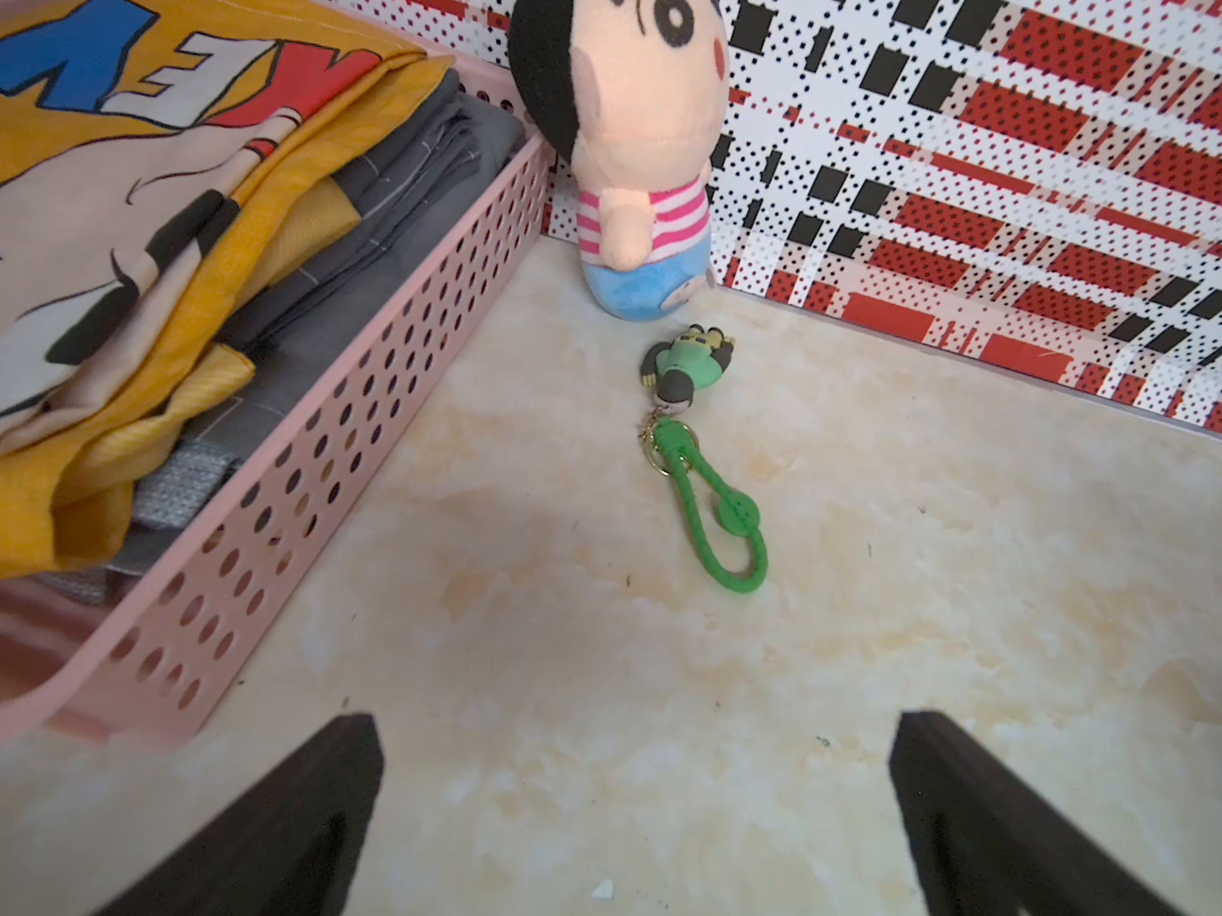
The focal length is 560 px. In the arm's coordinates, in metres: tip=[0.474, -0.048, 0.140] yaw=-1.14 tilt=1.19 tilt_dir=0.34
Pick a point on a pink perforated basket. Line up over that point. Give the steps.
Pink perforated basket: at (139, 674)
Going straight down, the gripper lands at: (552, 840)
Error right in the picture ≈ -0.117 m
Error up in the picture ≈ 0.026 m
Picture right, in the arm's axes = (cos(yaw), sin(yaw)) = (cos(-1.14), sin(-1.14)) = (0.418, -0.909)
Picture up, in the arm's axes = (-sin(yaw), cos(yaw)) = (0.909, 0.418)
Move = error right × picture right + error up × picture up = -0.117 × (0.418, -0.909) + 0.026 × (0.909, 0.418) = (-0.025, 0.117) m
New position = tip + move = (0.474, -0.048) + (-0.025, 0.117) = (0.449, 0.069) m
Length of the move = √((-0.025)² + 0.117²) = 0.120 m
Lined up before moving (within 0.02 m)? 0.120 ≥ 0.02, so no
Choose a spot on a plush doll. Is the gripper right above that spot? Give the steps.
Plush doll: at (618, 36)
Going straight down, the gripper lands at: (552, 840)
Error right in the picture ≈ -0.011 m (as if seen from straight overhead; perspective puts the point's pixel right of the landing spot)
Error up in the picture ≈ 0.239 m
Picture right, in the arm's axes = (cos(yaw), sin(yaw)) = (cos(-1.14), sin(-1.14)) = (0.418, -0.909)
Picture up, in the arm's axes = (-sin(yaw), cos(yaw)) = (0.909, 0.418)
Move = error right × picture right + error up × picture up = -0.011 × (0.418, -0.909) + 0.239 × (0.909, 0.418) = (0.213, 0.110) m
New position = tip + move = (0.474, -0.048) + (0.213, 0.110) = (0.687, 0.062) m
Length of the move = √(0.213² + 0.110²) = 0.240 m
Lined up (within 0.02 m)? 0.240 ≥ 0.02, so no
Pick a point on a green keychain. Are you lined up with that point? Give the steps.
Green keychain: at (684, 365)
Going straight down, the gripper lands at: (552, 840)
Error right in the picture ≈ 0.052 m
Error up in the picture ≈ 0.202 m
Picture right, in the arm's axes = (cos(yaw), sin(yaw)) = (cos(-1.14), sin(-1.14)) = (0.418, -0.909)
Picture up, in the arm's axes = (-sin(yaw), cos(yaw)) = (0.909, 0.418)
Move = error right × picture right + error up × picture up = 0.052 × (0.418, -0.909) + 0.202 × (0.909, 0.418) = (0.205, 0.037) m
New position = tip + move = (0.474, -0.048) + (0.205, 0.037) = (0.679, -0.011) m
Length of the move = √(0.205² + 0.037²) = 0.208 m
Lined up (within 0.02 m)? 0.208 ≥ 0.02, so no
